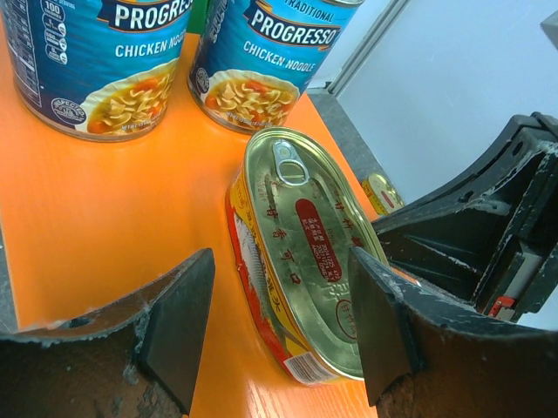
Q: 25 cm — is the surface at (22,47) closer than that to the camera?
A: Yes
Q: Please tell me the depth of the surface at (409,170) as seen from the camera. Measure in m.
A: The surface at (409,170) sits about 0.914 m away.
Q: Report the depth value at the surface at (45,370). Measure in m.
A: About 0.049 m.
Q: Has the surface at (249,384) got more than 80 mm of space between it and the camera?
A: Yes
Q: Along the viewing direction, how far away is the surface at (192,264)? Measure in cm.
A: About 12.0 cm.
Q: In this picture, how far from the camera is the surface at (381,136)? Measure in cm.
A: Roughly 95.9 cm.
